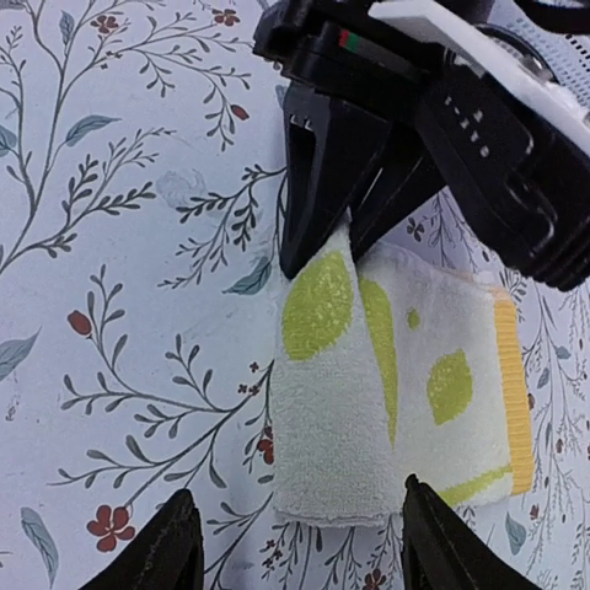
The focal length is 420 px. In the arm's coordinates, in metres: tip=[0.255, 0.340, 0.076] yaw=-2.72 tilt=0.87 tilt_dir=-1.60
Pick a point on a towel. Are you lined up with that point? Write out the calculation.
Towel: pixel (400, 375)
Spot straight below the gripper: (221, 476)
Offset right in the picture ≈ 0.077 m
Offset up in the picture ≈ 0.041 m
Picture right, in the arm's axes = (cos(yaw), sin(yaw)) = (cos(-2.72), sin(-2.72)) = (-0.912, -0.409)
Picture up, in the arm's axes = (-sin(yaw), cos(yaw)) = (0.409, -0.912)
Move = offset right × picture right + offset up × picture up = 0.077 × (-0.912, -0.409) + 0.041 × (0.409, -0.912) = (-0.053, -0.069) m
New position = tip + move = (0.255, 0.340) + (-0.053, -0.069) = (0.202, 0.271) m
Distance to move = √((-0.053)² + (-0.069)²) = 0.087 m
Lined up (within 0.02 m)? 0.087 ≥ 0.02, so no
